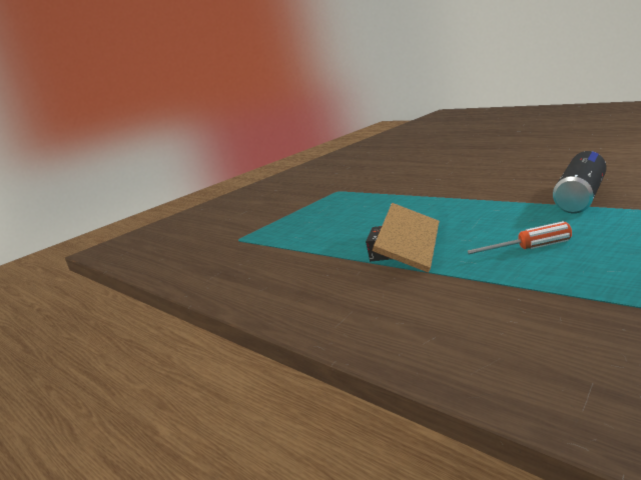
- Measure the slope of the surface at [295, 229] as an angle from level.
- About 0 deg
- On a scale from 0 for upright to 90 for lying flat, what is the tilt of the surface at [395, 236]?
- About 60 deg
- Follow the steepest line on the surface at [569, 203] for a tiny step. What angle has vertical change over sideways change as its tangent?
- About 90 deg
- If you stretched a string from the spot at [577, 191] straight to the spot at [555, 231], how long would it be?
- About 106 millimeters
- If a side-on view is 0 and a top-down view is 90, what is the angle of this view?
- About 19 deg
